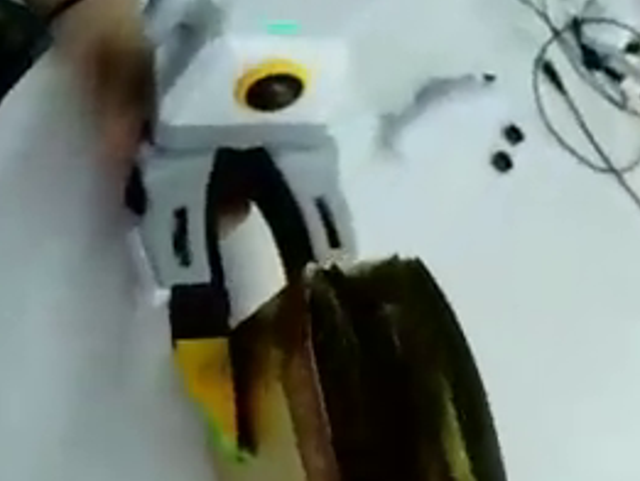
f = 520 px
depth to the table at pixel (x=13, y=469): 20cm
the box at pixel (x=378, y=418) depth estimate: 12cm
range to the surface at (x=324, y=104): 21cm
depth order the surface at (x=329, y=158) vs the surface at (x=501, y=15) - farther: The surface at (x=501, y=15)
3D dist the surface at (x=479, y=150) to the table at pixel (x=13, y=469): 42cm
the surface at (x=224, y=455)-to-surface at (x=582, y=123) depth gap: 33cm
